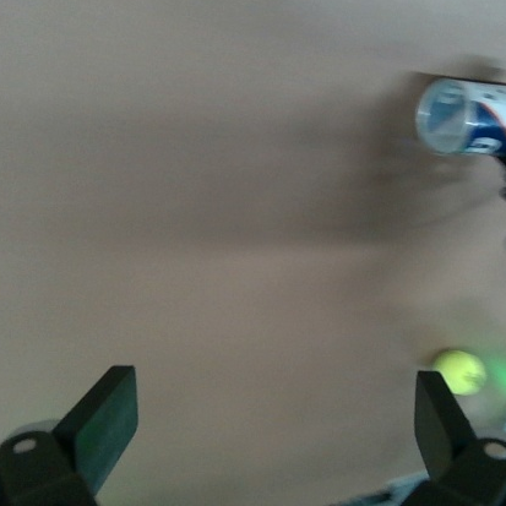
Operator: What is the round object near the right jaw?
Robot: a yellow-green ball
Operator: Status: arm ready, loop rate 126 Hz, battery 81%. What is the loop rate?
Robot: 126 Hz
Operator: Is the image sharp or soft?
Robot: soft and slightly blurry
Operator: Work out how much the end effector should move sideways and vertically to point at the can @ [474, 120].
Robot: That's 15.8 cm right and 12.5 cm up.
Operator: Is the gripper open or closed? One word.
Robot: Open
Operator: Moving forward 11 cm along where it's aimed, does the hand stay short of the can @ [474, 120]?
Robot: Yes
